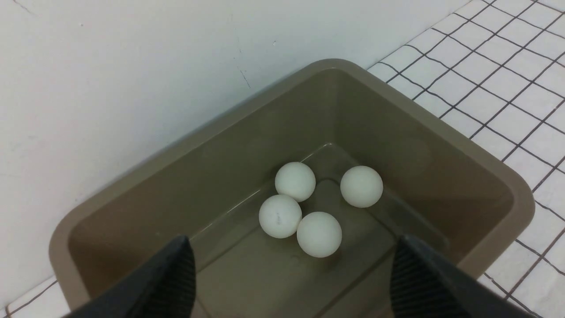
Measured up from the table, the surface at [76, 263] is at 9.8 centimetres.
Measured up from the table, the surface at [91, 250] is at 7.8 centimetres.
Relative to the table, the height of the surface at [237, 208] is 1.7 centimetres.
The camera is 36.5 centimetres above the table.
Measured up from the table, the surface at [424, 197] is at 4.7 centimetres.
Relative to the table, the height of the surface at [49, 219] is 7.3 centimetres.
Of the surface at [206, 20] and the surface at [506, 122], the surface at [206, 20] is higher.
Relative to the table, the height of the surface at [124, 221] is 7.9 centimetres.
